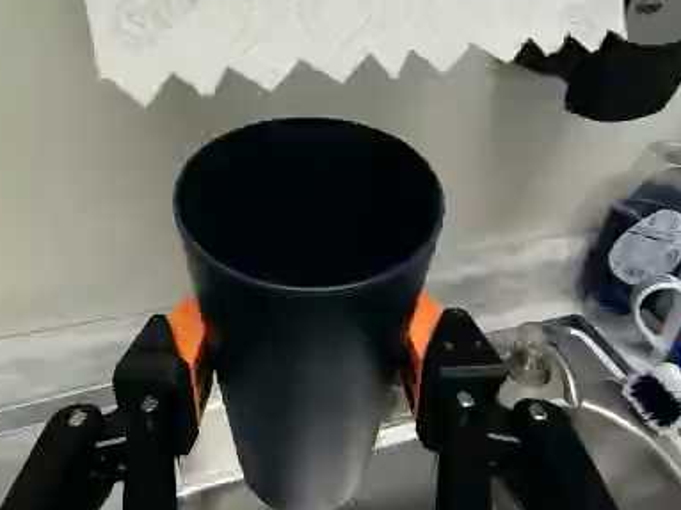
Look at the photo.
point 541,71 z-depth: 364 mm
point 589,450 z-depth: 525 mm
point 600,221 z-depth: 570 mm
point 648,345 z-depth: 574 mm
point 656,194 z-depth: 482 mm
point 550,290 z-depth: 599 mm
